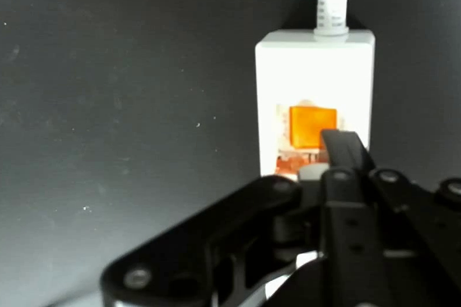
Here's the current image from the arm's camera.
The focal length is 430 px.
**Question:** need width of the lit-looking yellow-orange switch
**Answer:** Roughly 0.8 inches.

**Question:** Checking: how far is the lit-looking yellow-orange switch from my camera right now?
**Answer:** Roughly 7.4 inches.

